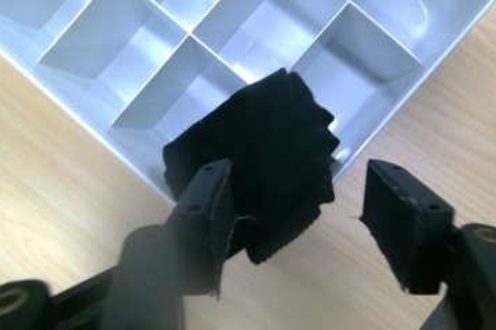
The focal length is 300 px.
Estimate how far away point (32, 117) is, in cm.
24.3
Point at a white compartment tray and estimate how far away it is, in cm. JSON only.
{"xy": [139, 62], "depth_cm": 23.8}
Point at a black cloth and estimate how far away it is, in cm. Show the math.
Location: (265, 131)
Edges: (216, 108), (307, 226)
Apparent size = √((307 − 216)² + (226 − 108)²) = 149 px
Actual size ≈ 7.4 cm
Depth = focal length × actual size ÷ apparent size = 300 × 7.4 ÷ 149 = 14.9 cm
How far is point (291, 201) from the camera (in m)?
0.139
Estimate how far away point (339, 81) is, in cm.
23.6
